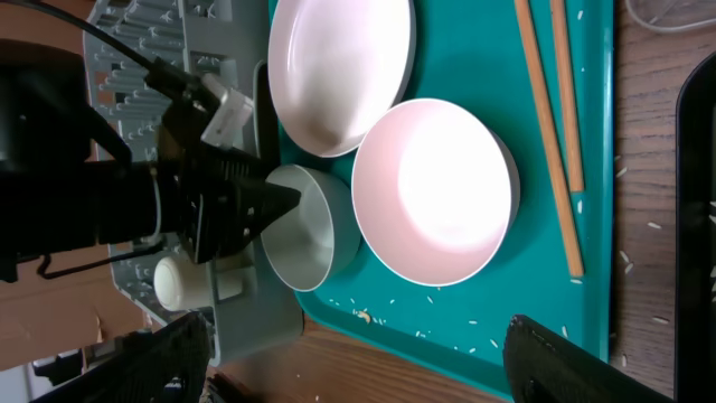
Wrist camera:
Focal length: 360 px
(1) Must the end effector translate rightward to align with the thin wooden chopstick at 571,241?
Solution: yes
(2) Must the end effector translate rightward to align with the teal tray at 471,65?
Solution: yes
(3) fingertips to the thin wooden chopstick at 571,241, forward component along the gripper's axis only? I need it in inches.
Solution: Around 4.4 inches to go.
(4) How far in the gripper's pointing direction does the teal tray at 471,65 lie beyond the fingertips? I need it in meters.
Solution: 0.191 meters more.
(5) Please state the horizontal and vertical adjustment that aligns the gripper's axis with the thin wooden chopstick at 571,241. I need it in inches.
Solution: Move the gripper 4.9 inches right and 1.5 inches down.
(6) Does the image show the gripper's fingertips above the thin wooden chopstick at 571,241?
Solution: No.
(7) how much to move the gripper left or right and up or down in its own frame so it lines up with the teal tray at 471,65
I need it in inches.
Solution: Aligning the claw with the teal tray at 471,65 in the gripper's own frame takes 3.1 inches right and 2.1 inches up.
